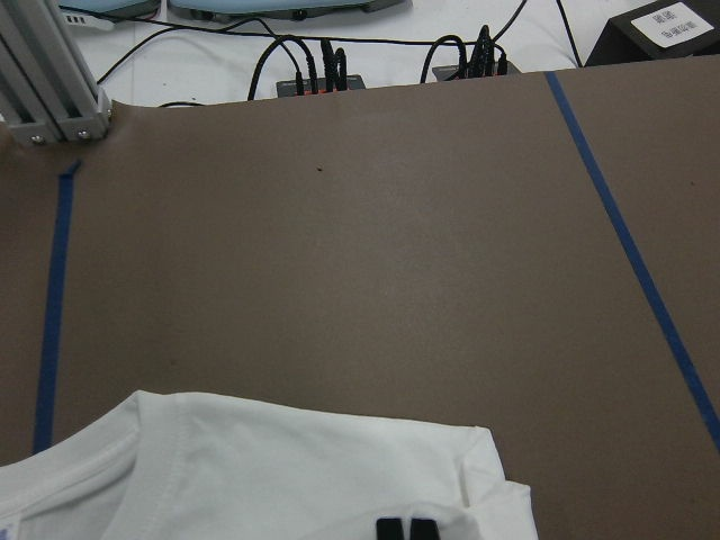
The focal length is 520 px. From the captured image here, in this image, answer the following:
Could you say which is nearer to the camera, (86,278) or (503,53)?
(86,278)

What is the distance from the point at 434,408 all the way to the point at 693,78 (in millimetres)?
393

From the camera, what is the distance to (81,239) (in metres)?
0.362

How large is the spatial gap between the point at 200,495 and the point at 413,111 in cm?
32.3

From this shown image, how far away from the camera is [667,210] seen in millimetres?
398

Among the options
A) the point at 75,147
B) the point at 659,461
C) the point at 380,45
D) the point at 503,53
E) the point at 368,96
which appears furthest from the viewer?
the point at 380,45

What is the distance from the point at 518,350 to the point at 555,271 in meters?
0.068

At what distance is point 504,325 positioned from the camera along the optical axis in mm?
347

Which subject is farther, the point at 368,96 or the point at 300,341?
the point at 368,96

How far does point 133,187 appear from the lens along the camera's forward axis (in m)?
0.384

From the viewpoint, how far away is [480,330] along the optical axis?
345 mm

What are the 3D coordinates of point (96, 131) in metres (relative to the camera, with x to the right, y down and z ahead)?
(-0.198, -0.103, 0.389)

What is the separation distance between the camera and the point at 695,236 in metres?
0.388

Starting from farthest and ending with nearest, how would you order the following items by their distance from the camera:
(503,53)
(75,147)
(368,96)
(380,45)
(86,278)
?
(380,45), (503,53), (368,96), (75,147), (86,278)

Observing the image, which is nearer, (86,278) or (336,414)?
(336,414)

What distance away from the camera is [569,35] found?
0.642m

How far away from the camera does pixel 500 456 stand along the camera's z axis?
30.9 centimetres

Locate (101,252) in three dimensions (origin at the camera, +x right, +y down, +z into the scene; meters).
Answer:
(-0.179, -0.011, 0.358)

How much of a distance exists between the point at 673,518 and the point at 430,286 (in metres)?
0.195

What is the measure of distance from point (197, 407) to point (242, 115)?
0.772ft

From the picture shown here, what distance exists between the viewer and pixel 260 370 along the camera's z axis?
32.6 cm

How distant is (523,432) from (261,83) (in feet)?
1.491

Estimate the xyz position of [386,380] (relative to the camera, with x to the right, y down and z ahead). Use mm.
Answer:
(16, 71, 326)
